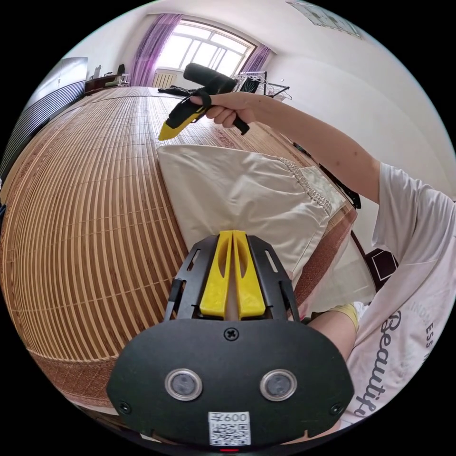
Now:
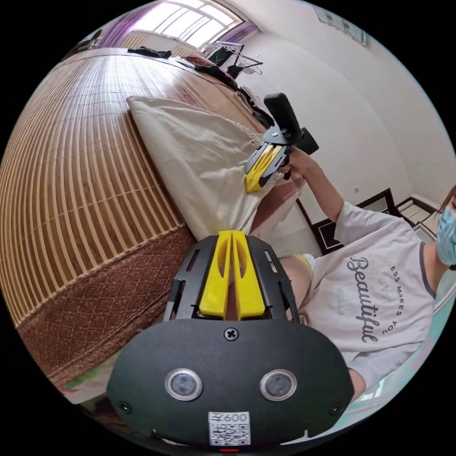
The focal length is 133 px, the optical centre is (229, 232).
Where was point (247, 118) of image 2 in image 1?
[288, 151]
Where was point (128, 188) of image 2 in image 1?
[156, 277]
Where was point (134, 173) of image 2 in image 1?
[163, 256]
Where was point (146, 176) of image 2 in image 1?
[176, 259]
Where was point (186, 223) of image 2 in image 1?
hidden
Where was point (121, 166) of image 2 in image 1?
[148, 248]
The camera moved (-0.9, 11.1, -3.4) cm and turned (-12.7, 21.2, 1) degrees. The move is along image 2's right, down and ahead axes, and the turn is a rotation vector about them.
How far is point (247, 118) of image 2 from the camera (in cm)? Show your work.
Same point in image 1: (288, 151)
Lens distortion: too large to triangulate
Estimated depth ≈ 99.9 cm
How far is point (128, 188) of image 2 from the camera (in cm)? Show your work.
Same point in image 1: (156, 277)
Lens distortion: too large to triangulate
Estimated depth ≈ 17.9 cm
